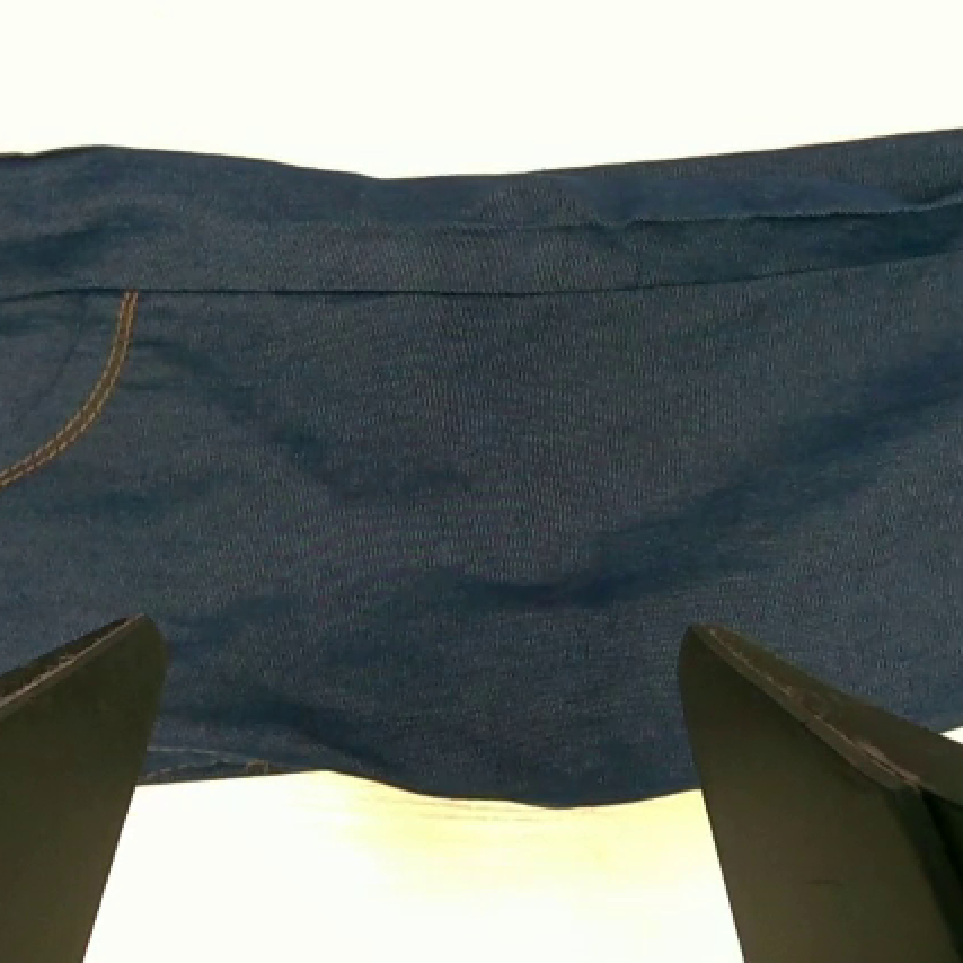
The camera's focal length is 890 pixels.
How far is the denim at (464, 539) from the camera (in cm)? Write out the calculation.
Real size ~ 21.7 cm
Endpoints: (455, 175), (472, 798)
Apparent size = sqrt((472 - 455)**2 + (798 - 175)**2) = 623 px
Distance = focal length * real size / apparent size = 890 * 21.7 / 623 = 31.0 cm
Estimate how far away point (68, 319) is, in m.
0.303
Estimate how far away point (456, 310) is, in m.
0.306
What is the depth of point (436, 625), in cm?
30.5
